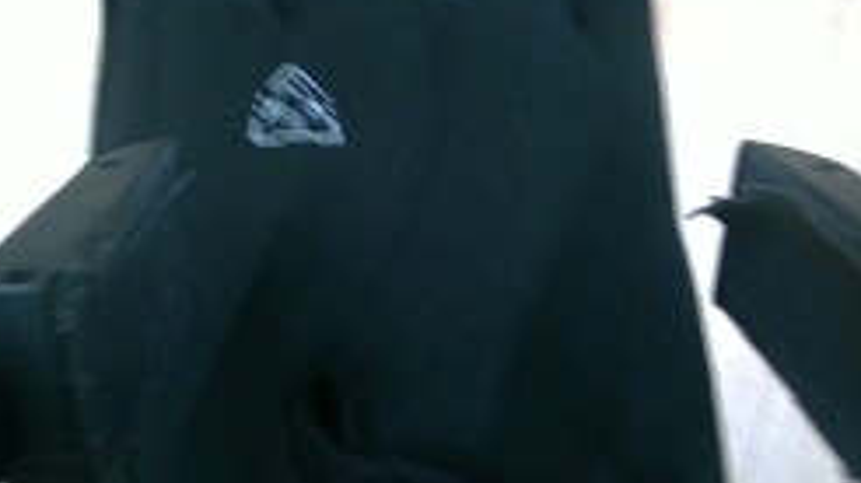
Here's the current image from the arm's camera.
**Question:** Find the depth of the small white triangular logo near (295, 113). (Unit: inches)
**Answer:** Approximately 5.5 inches.

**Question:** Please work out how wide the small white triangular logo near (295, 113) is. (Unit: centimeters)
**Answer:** Somewhere near 1.5 centimeters.

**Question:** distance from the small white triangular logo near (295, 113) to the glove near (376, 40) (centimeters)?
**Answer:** Somewhere around 2.2 centimeters.

